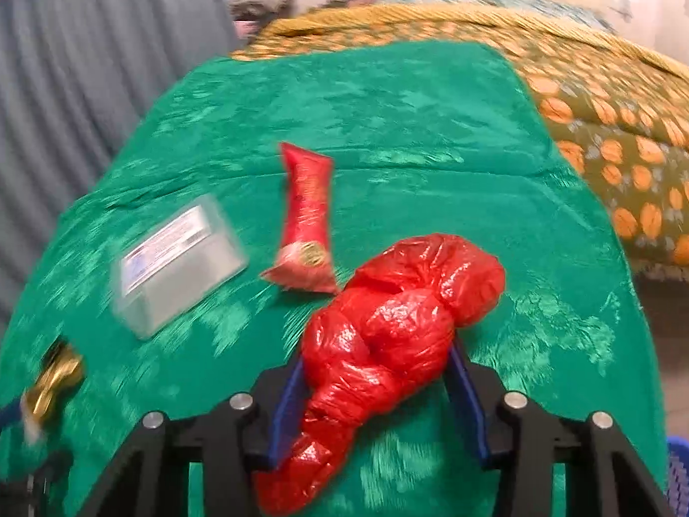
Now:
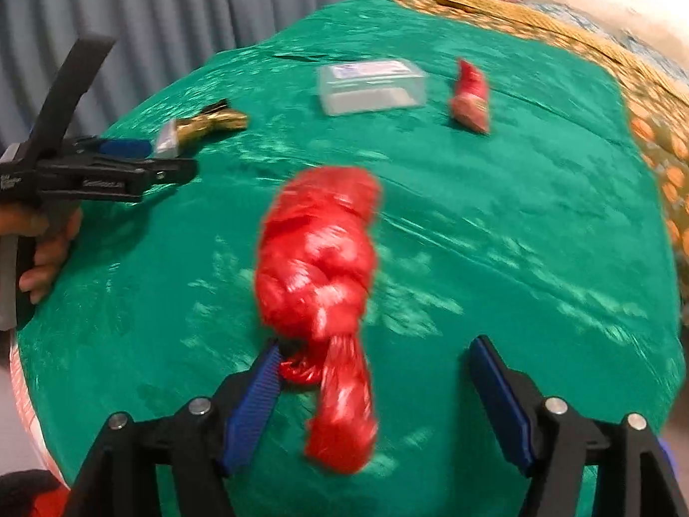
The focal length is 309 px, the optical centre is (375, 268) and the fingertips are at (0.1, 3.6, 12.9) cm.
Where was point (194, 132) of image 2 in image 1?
[46, 407]
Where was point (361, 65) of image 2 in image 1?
[151, 244]
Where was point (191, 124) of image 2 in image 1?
[40, 396]
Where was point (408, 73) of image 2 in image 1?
[204, 238]
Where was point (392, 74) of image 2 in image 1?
[181, 252]
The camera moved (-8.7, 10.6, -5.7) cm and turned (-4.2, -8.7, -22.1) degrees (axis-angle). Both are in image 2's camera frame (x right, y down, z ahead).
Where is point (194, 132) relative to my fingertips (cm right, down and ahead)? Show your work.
In image 1: (46, 407)
Lens distortion: too large to triangulate
Depth ~ 19.6 cm
Right of the camera ~ -14.3 cm
Down from the camera ~ -10.8 cm
Offset = (right, down, depth) - fingertips = (-14.3, -10.8, 19.6) - (0.1, 3.6, 12.9) = (-14.4, -14.4, 6.7) cm
Between the fingers? no
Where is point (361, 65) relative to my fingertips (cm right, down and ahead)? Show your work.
In image 1: (151, 244)
Lens distortion: too large to triangulate
Depth ~ 23.6 cm
Right of the camera ~ -1.2 cm
Down from the camera ~ -18.4 cm
Offset = (right, down, depth) - fingertips = (-1.2, -18.4, 23.6) - (0.1, 3.6, 12.9) = (-1.3, -22.0, 10.7) cm
Between the fingers? no
